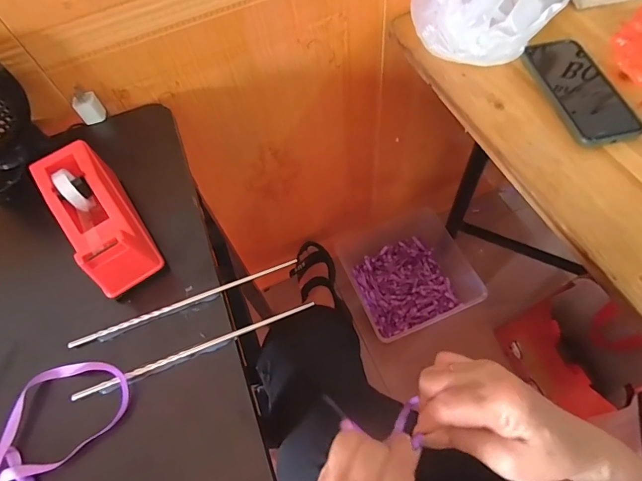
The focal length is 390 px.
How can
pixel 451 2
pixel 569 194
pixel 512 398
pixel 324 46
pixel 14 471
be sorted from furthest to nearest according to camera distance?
1. pixel 324 46
2. pixel 451 2
3. pixel 569 194
4. pixel 14 471
5. pixel 512 398

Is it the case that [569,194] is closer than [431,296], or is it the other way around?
[569,194]

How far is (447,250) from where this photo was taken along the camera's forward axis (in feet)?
3.628

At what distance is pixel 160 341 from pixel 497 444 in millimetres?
291

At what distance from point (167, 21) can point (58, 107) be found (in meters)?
0.178

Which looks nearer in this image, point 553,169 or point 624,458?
point 624,458

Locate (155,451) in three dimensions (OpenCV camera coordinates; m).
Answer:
(-0.136, 0.173, 0.323)

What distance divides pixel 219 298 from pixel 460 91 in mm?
392

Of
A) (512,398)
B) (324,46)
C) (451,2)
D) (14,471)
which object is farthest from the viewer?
(324,46)

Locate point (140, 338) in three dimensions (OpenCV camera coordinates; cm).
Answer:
(-17.0, 9.2, 37.0)

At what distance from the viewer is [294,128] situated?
2.301ft

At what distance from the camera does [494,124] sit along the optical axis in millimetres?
474

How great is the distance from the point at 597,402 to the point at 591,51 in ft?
1.968

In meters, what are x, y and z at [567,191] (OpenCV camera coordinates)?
(0.262, -0.052, 0.420)

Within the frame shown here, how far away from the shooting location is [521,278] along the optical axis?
1.161m

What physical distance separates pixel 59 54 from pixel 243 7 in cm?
22.5

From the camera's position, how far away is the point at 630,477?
27.0 centimetres

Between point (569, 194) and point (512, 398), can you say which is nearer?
point (512, 398)

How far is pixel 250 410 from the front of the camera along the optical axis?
33.0 cm

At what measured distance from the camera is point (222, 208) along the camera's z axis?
31.21 inches

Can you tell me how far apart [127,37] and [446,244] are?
893mm

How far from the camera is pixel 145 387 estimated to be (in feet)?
1.145

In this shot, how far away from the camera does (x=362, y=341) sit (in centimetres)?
110.2
